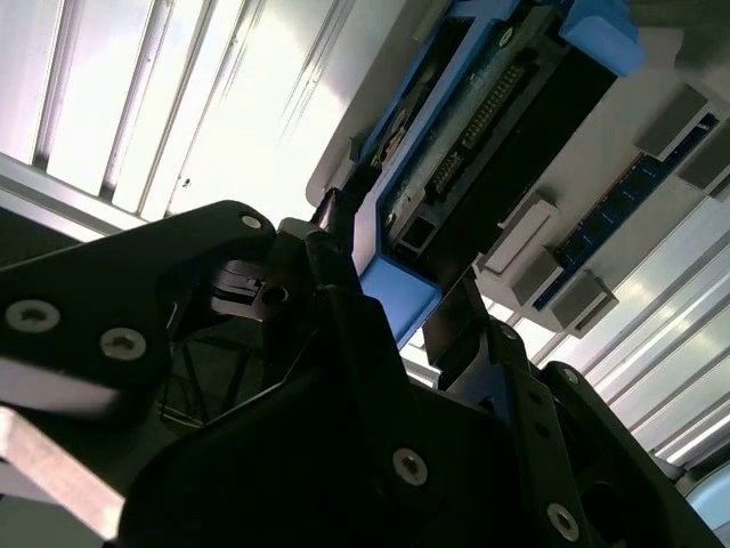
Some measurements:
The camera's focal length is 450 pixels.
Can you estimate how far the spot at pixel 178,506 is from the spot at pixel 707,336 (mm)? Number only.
389
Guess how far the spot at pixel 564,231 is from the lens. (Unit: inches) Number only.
11.0
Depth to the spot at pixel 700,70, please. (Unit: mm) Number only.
111
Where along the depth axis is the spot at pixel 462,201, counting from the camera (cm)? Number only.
11.4
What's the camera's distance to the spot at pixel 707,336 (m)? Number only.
0.328
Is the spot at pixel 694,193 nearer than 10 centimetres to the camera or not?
No.
